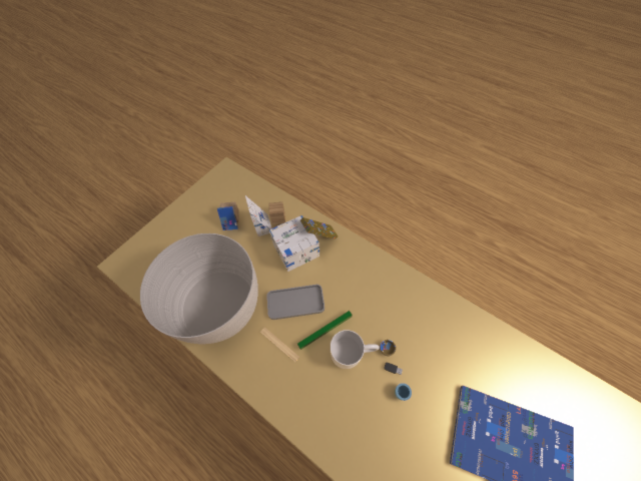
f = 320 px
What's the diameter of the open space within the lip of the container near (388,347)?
About 1.2 inches.
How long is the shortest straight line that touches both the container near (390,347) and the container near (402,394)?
About 2.4 inches.
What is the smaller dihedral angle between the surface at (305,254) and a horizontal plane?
About 89°.
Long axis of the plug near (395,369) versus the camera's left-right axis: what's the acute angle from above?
About 21°.
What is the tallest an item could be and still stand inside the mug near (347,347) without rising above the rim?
About 2.4 inches.
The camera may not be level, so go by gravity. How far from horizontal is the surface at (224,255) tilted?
About 79°.
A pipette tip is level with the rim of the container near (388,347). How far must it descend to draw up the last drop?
About 0.5 inches.
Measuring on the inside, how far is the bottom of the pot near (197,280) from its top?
About 6.0 inches.
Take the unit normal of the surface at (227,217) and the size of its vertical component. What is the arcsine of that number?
About 25°.
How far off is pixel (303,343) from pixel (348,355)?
About 4.2 inches.
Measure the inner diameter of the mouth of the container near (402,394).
About 1.0 inches.
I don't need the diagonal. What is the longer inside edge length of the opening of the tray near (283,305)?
About 5.4 inches.
